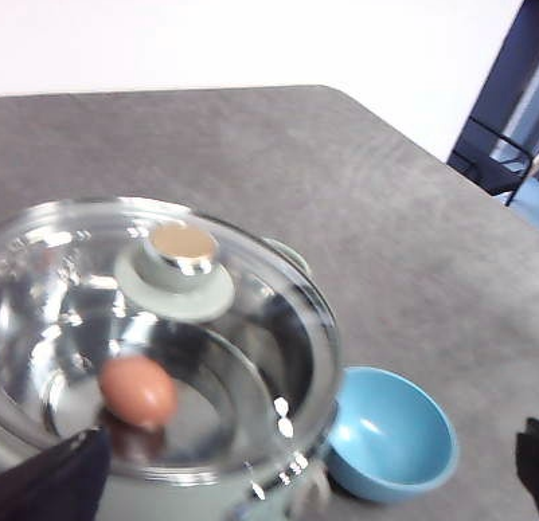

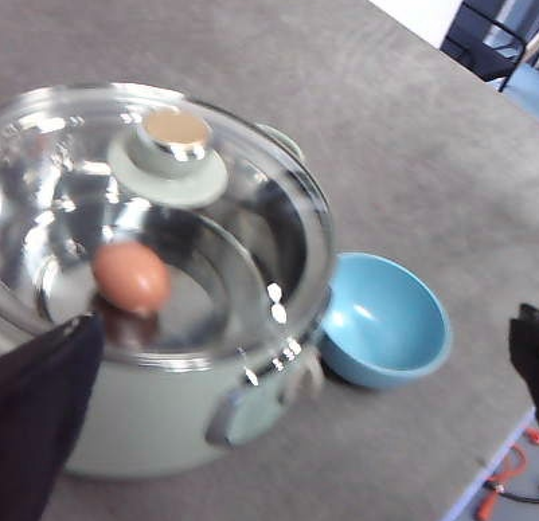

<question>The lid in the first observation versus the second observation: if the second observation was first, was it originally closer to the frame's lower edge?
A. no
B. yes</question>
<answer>A</answer>
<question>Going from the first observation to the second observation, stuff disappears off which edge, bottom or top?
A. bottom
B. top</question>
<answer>B</answer>
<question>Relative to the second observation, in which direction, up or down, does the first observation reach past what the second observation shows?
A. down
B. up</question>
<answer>B</answer>
